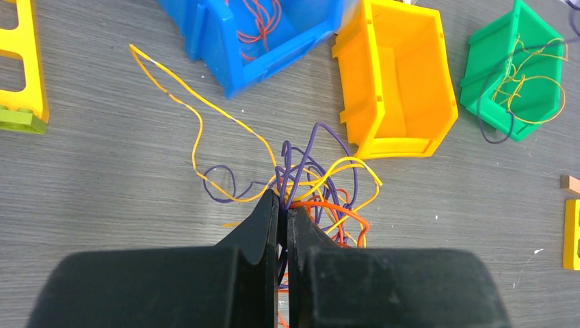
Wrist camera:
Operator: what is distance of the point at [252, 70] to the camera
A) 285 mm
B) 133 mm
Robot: A
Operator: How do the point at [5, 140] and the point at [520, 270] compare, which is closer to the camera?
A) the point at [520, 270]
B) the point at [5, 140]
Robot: B
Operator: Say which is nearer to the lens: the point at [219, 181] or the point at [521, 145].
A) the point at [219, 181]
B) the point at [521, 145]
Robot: A
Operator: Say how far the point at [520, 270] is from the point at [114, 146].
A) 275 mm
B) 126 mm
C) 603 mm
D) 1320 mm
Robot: C
